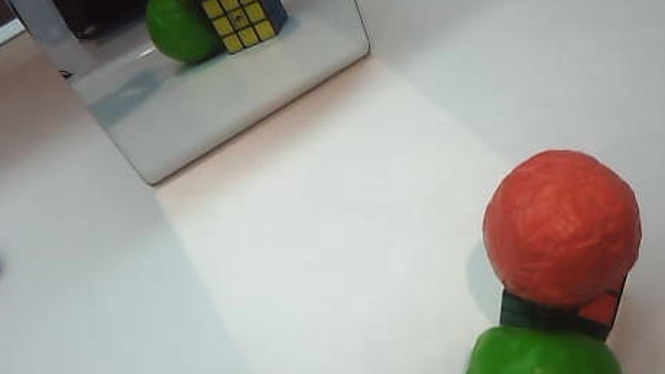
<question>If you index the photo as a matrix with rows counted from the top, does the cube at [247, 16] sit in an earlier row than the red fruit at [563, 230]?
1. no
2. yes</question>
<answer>2</answer>
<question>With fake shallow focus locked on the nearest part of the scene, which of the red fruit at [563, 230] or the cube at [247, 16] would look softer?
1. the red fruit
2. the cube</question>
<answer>2</answer>
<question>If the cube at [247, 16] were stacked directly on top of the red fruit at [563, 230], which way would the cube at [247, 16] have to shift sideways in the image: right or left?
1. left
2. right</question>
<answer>2</answer>
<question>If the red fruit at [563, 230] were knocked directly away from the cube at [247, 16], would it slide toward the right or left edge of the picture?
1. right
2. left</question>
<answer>1</answer>
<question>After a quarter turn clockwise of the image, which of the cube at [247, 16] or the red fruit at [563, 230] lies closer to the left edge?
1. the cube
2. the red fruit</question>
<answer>2</answer>
